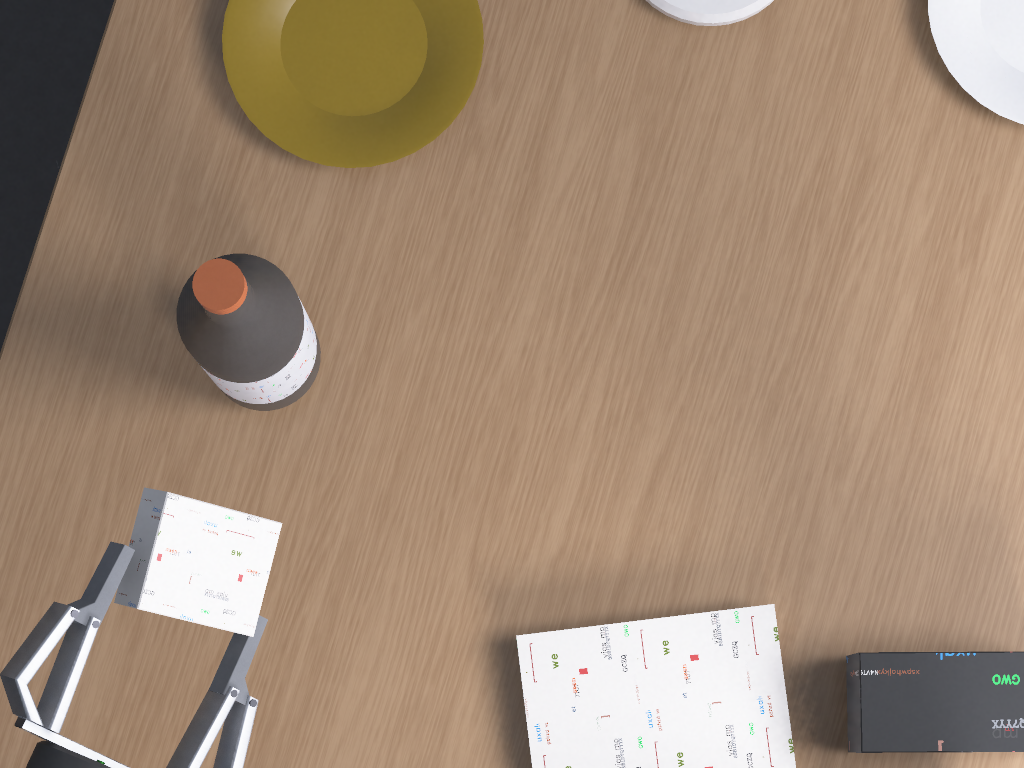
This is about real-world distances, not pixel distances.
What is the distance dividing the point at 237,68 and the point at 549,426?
324 mm

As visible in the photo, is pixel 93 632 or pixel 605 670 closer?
pixel 93 632

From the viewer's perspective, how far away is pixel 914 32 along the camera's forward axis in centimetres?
195.9

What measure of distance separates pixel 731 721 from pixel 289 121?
0.503m

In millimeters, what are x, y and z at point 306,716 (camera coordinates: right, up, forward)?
(-137, -222, 1901)

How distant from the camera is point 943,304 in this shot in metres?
1.935

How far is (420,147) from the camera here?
76.09 inches

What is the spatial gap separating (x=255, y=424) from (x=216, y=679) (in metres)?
0.286

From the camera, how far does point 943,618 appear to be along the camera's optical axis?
6.260 feet

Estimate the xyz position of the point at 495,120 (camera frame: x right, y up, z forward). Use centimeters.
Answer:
(-1.1, 18.1, 195.2)

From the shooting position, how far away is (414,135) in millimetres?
1936

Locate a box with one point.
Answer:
(198, 562)

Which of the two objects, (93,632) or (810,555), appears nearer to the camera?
(93,632)

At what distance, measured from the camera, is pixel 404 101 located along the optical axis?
194.8 cm

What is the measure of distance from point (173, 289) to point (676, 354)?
34.5 centimetres

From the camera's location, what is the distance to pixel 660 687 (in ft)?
6.164

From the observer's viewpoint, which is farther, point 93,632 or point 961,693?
point 961,693

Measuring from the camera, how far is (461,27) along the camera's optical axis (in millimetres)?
1947
